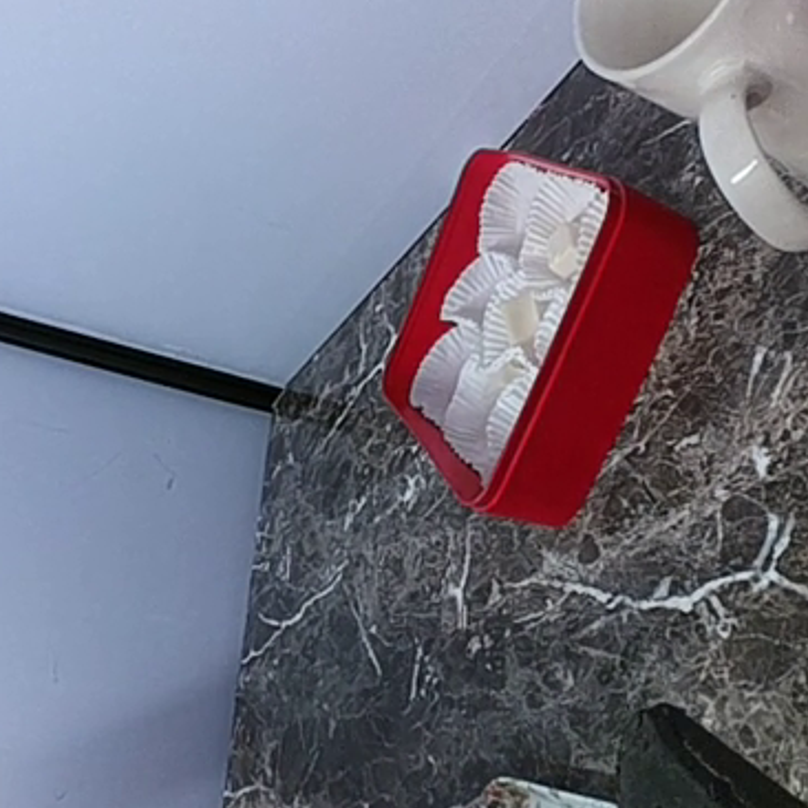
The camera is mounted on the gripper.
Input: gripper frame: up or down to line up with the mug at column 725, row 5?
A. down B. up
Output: B
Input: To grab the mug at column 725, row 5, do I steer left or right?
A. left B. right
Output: B
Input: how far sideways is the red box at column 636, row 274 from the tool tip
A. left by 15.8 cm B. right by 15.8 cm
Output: B
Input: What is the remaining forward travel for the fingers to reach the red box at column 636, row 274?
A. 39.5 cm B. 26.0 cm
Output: B
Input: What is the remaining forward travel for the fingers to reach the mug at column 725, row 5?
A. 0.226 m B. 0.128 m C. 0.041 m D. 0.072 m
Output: B
